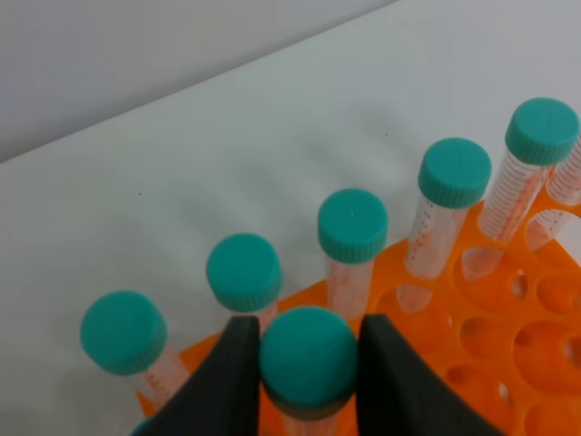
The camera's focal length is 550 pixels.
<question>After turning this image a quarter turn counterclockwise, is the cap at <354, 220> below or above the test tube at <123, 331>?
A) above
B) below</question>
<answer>A</answer>
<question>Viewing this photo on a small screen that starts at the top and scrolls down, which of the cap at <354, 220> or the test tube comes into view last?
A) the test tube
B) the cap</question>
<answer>A</answer>
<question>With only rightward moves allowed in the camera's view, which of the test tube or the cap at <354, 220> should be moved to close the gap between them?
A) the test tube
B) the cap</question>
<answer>A</answer>
